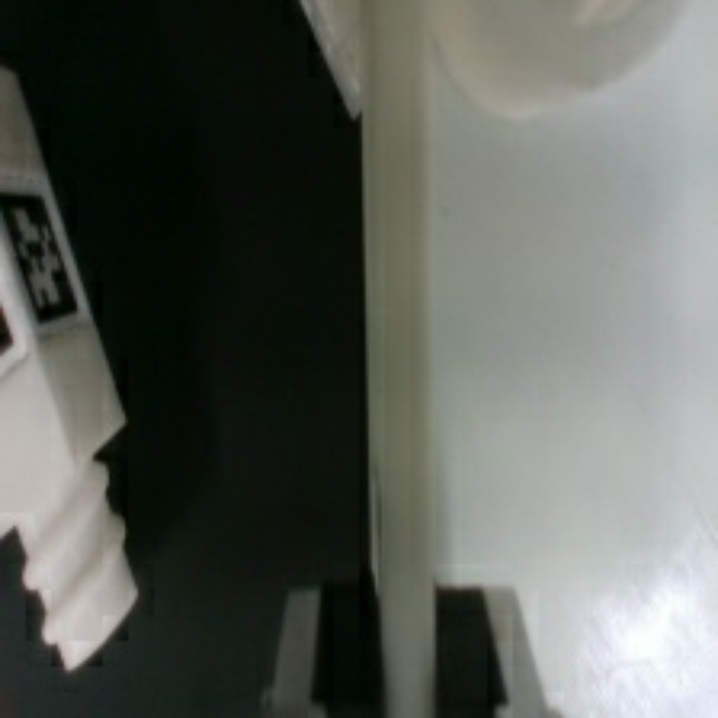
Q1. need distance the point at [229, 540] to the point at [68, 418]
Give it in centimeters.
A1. It comes to 4.9 centimeters.

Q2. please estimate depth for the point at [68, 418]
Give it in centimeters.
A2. It's 12.6 centimeters away.

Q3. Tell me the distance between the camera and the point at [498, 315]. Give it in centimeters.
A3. That's 11.8 centimeters.

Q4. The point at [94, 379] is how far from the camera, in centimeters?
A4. Estimated at 14.1 centimeters.

